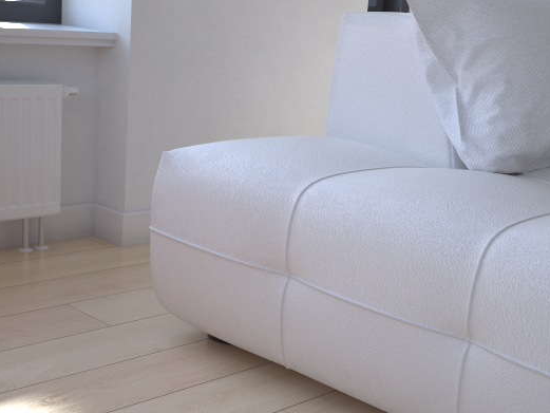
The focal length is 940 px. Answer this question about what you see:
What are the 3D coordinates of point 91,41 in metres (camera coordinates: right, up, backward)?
(-0.50, 0.45, -2.64)

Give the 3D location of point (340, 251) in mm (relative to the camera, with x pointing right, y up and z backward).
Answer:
(116, -80, -1651)

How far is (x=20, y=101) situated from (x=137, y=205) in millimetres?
467

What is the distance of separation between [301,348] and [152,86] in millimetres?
1209

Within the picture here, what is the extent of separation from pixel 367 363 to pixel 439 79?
729 mm

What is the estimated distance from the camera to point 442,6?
2.01 meters

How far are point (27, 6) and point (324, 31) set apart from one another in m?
0.96

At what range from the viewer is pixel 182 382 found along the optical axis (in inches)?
71.8

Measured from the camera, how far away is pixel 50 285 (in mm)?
2349

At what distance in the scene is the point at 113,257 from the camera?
8.64 feet

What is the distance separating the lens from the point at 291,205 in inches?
68.7

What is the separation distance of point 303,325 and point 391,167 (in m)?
0.40

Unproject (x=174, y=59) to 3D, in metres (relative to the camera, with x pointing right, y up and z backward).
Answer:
(-0.29, 0.42, -2.76)

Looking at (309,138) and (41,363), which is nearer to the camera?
(41,363)

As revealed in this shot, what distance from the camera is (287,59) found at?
10.1 feet

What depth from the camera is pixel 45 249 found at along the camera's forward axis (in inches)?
105

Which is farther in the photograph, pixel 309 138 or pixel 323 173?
pixel 309 138

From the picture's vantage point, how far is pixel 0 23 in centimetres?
259

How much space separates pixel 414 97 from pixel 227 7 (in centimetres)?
92

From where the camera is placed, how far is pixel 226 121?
2.95m

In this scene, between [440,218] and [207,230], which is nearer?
[440,218]

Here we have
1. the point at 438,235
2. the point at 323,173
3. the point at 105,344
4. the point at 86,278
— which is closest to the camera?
the point at 438,235

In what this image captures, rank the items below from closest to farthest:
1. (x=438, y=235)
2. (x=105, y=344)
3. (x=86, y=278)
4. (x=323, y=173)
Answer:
(x=438, y=235) → (x=323, y=173) → (x=105, y=344) → (x=86, y=278)
